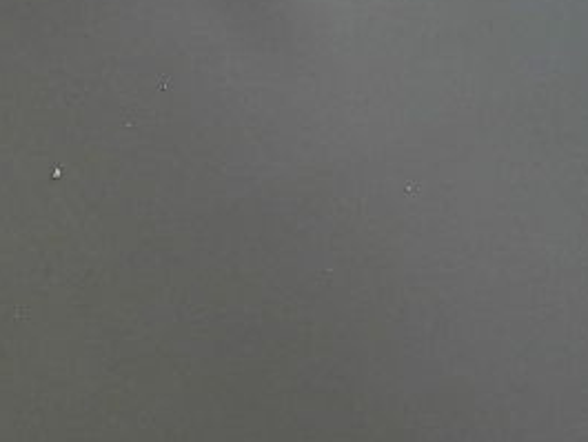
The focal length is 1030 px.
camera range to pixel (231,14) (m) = 0.479
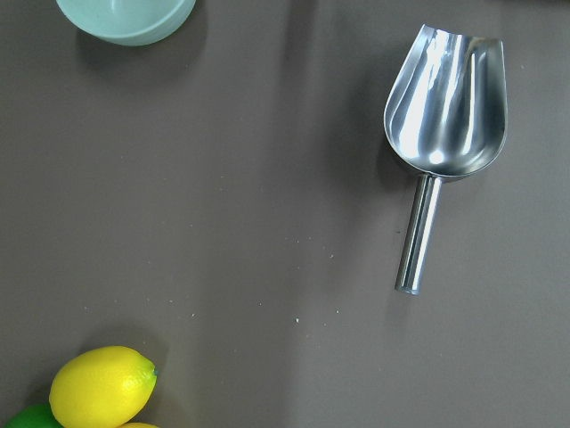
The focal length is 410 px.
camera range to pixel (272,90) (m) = 0.391
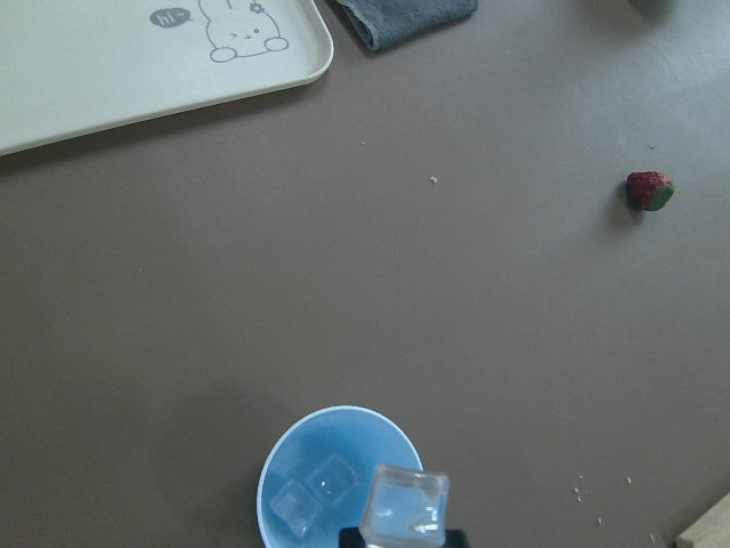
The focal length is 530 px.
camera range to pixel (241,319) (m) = 0.323
